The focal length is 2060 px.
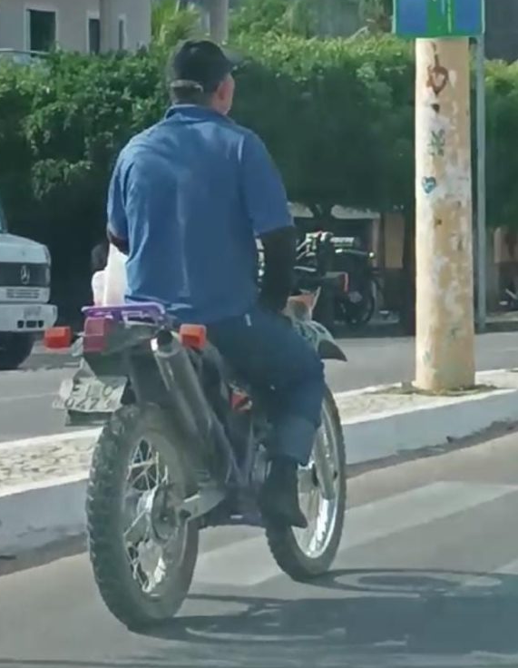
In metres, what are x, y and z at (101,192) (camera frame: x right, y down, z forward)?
(-2.69, -2.40, 35.18)

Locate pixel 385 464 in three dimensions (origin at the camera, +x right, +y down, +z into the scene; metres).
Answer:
(0.76, 0.79, 12.49)

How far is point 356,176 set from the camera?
124 ft

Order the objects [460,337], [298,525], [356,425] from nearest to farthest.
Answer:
[298,525]
[356,425]
[460,337]

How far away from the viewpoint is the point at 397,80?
127 feet

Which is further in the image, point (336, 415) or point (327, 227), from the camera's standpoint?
point (327, 227)

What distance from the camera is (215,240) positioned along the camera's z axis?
7.64 meters

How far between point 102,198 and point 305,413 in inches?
1096

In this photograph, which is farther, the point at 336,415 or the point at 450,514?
the point at 450,514

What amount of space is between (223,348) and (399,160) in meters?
30.2

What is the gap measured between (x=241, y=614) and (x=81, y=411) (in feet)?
3.47

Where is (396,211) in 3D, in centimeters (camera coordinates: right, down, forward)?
(272, -240, 4066)

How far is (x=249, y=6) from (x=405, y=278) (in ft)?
114

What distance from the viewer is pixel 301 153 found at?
121 ft

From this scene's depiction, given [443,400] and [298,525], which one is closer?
[298,525]

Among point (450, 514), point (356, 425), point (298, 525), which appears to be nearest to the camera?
point (298, 525)

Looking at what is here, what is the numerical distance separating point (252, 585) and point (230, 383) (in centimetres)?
100

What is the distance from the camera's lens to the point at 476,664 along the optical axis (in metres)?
6.95

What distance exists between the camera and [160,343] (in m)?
7.35

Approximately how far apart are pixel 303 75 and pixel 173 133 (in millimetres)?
29553

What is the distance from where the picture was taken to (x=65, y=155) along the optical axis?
35.3 m

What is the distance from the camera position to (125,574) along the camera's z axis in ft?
23.9

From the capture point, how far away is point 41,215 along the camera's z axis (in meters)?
35.7
